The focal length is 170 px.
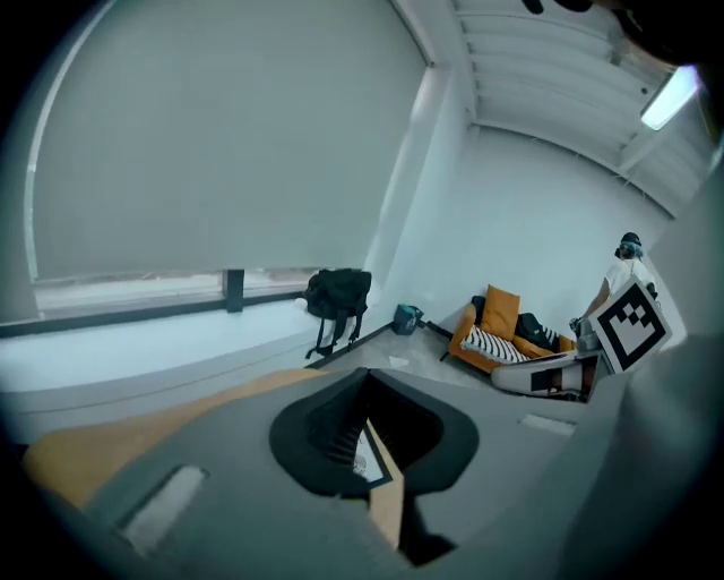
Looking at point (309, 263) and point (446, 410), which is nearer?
point (446, 410)

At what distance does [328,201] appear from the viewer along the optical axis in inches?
32.22

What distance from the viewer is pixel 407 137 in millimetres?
1029

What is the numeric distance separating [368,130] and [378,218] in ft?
1.92

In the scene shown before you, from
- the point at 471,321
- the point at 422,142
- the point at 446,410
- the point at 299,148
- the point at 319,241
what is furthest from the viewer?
the point at 471,321

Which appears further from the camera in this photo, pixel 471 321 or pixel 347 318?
pixel 471 321

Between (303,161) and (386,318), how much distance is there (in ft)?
4.77

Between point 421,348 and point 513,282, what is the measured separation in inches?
51.12

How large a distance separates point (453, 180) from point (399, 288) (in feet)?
4.71

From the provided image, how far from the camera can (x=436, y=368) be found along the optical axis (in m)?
1.41

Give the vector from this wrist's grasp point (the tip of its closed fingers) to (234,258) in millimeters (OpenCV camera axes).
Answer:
(-513, -163, 469)

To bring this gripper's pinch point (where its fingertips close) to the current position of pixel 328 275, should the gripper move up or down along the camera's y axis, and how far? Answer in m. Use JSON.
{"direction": "up", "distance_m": 0.107}

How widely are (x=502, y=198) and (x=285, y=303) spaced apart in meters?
2.39

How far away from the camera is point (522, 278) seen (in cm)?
151.1

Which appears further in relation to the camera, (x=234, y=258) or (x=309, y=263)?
(x=309, y=263)

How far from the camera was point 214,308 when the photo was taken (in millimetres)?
643

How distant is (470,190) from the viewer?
1679mm

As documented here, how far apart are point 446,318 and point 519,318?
86.7 centimetres

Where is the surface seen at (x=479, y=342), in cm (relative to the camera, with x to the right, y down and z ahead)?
(100.3, 48.3, 126.7)

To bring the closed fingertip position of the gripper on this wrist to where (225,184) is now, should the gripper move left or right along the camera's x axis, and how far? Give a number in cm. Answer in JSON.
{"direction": "left", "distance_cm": 47.8}

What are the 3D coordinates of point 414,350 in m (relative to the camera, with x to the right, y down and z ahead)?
(0.517, 0.636, 1.599)

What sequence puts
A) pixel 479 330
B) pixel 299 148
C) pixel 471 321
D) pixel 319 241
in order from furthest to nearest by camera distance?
pixel 479 330, pixel 471 321, pixel 319 241, pixel 299 148

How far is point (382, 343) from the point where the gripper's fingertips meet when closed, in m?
1.54

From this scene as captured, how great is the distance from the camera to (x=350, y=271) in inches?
36.46

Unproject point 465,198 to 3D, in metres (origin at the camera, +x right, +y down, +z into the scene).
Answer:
(1.226, -1.048, 1.725)

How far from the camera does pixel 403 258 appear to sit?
1378mm

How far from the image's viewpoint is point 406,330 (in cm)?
181.6
